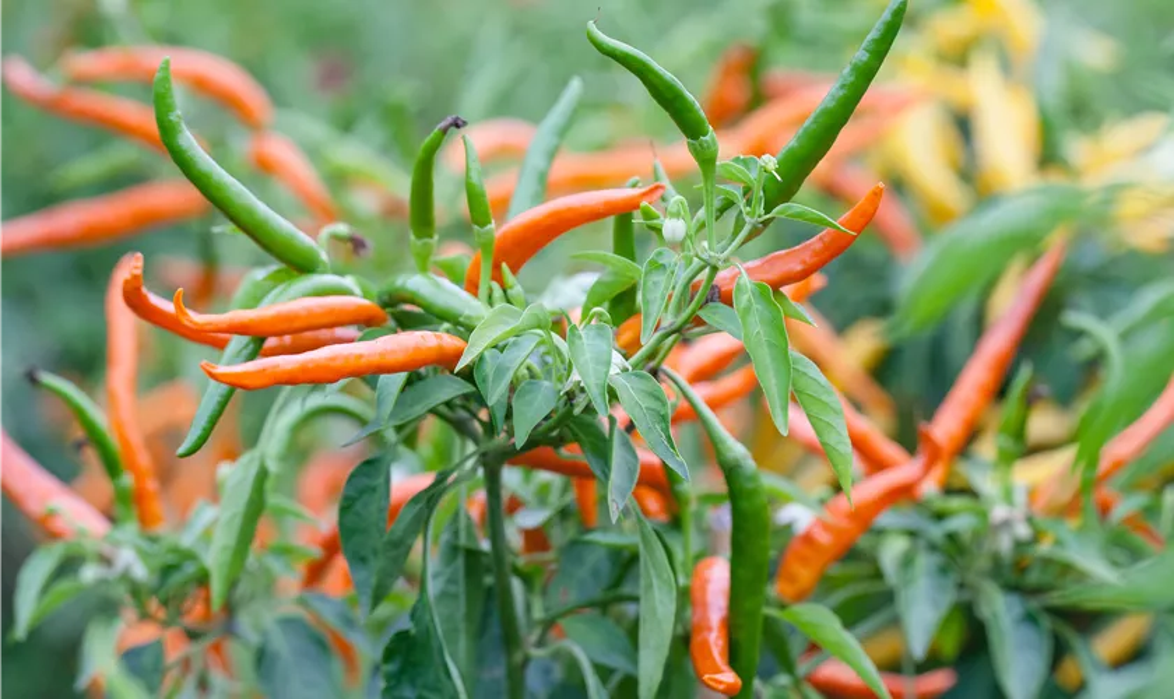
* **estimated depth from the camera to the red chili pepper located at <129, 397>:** 522 mm
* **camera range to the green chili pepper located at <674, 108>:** 404 mm
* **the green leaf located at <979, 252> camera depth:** 549 mm
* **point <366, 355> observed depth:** 401 mm
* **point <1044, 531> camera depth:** 517 mm
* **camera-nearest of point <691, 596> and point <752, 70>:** point <691, 596>
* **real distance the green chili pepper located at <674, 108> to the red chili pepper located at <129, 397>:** 194 mm
